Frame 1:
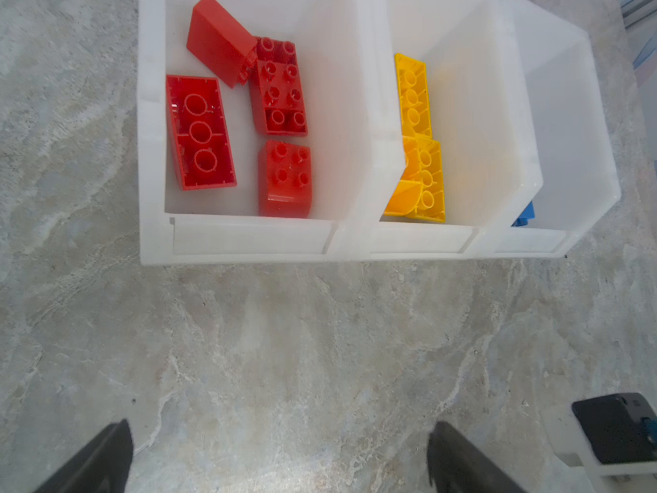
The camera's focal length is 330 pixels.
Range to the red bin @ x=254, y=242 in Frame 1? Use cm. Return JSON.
{"estimate_cm": 17.5}
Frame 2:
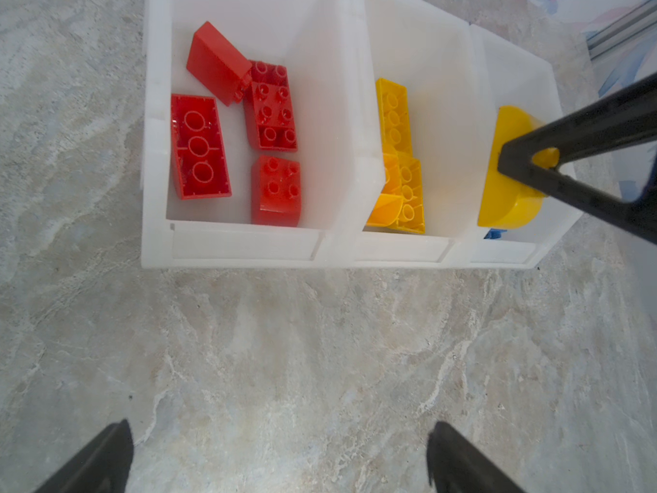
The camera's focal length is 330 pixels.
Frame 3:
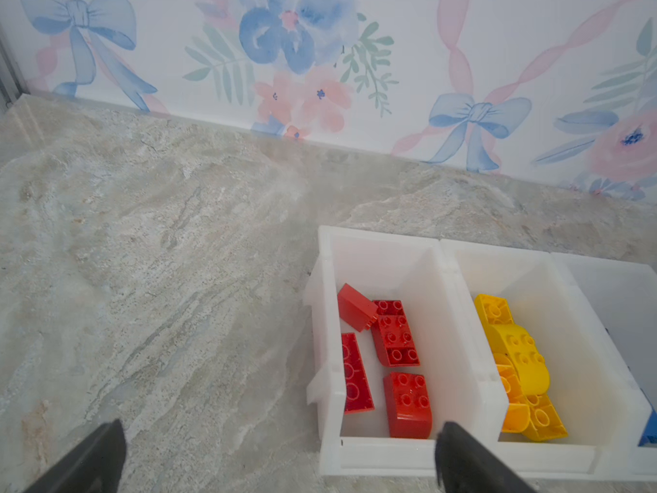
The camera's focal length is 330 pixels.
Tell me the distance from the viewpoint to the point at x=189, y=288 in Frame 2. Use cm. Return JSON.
{"estimate_cm": 20.1}
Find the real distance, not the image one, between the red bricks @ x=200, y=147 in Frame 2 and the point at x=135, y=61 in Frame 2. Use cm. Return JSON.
{"estimate_cm": 7.8}
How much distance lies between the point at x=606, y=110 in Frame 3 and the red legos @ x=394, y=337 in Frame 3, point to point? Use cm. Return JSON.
{"estimate_cm": 48.9}
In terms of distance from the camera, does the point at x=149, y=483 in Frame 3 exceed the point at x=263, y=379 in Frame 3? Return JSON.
{"estimate": false}
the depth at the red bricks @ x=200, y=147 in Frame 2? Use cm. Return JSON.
{"estimate_cm": 20.0}
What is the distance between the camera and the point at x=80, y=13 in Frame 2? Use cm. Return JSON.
{"estimate_cm": 19.4}
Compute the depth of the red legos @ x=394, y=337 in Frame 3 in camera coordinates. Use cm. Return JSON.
{"estimate_cm": 32.2}
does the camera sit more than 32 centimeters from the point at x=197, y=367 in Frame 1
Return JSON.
{"estimate": false}
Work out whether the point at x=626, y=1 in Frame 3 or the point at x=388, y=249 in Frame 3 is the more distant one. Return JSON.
{"estimate": "point at x=626, y=1 in Frame 3"}
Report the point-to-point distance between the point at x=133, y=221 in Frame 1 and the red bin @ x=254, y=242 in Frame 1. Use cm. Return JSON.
{"estimate_cm": 7.5}
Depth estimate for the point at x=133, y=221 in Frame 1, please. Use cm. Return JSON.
{"estimate_cm": 17.8}
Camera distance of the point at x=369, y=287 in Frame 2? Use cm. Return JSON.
{"estimate_cm": 28.2}
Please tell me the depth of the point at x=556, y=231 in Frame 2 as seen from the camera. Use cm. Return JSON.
{"estimate_cm": 33.2}
